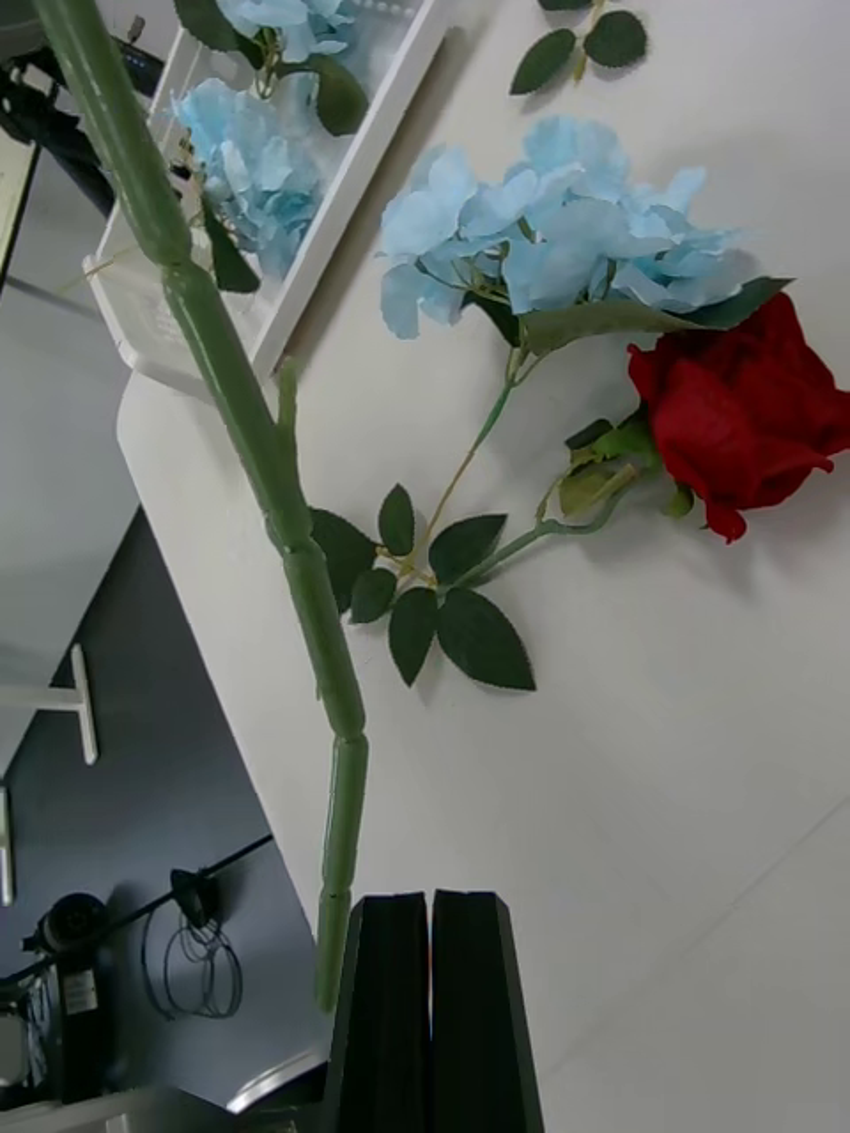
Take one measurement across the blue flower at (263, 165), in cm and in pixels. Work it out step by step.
Physical span ≈ 8.0 cm
Edges: (211, 199), (294, 145)
Span in pixels = √((294 − 211)² + (199 − 145)²) = 99 px
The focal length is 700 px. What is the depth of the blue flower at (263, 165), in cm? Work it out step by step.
Depth = focal length × physical span / span in pixels = 700 × 8.0 / 99 = 56.6 cm
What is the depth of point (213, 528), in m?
0.658
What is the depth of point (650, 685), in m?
0.311
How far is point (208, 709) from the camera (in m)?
2.119
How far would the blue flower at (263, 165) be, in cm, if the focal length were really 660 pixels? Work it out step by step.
Depth = focal length × physical span / span in pixels = 660 × 8.0 / 99 = 53.3 cm
